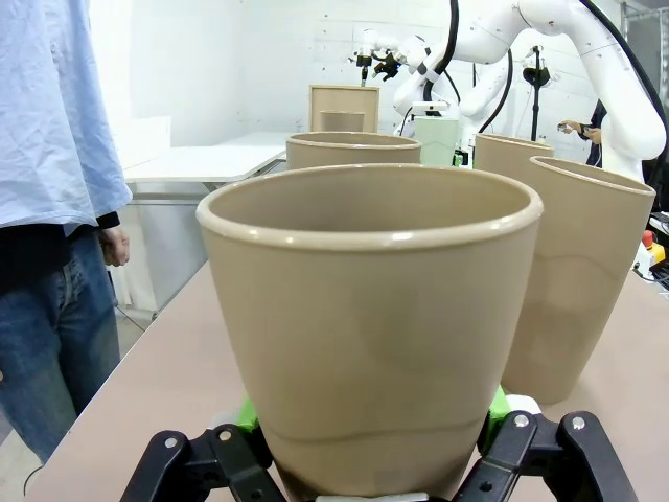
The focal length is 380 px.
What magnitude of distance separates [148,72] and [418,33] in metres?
2.509

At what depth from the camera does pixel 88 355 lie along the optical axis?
1.647 ft

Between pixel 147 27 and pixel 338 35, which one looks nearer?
pixel 147 27

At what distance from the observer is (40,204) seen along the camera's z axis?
12.93 inches

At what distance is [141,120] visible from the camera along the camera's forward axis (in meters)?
1.131

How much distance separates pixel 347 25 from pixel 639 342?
139.65 inches

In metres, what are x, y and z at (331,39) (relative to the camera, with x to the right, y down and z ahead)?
(-0.028, -2.008, 3.105)

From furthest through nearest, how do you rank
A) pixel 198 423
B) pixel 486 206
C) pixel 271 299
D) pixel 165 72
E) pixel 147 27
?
pixel 165 72, pixel 147 27, pixel 198 423, pixel 486 206, pixel 271 299

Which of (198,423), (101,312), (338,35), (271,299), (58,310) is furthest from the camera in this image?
(338,35)

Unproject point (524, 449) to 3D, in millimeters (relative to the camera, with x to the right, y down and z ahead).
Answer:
(46, 47, 76)

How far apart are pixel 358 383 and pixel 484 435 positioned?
0.196ft

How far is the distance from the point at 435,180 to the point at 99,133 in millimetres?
498

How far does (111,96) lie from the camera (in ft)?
4.825

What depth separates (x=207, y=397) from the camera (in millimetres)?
231

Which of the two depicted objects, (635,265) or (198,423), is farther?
(635,265)

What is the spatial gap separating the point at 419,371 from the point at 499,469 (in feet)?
0.117

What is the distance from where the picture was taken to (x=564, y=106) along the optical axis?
117.18 inches

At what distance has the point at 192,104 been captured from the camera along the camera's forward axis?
2222 mm

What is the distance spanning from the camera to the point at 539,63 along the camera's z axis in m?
1.652

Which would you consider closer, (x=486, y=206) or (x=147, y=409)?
(x=486, y=206)

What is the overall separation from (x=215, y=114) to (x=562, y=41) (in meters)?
3.216

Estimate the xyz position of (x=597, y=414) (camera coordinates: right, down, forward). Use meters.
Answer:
(0.187, 0.112, 0.208)

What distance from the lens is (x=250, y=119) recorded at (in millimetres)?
3355
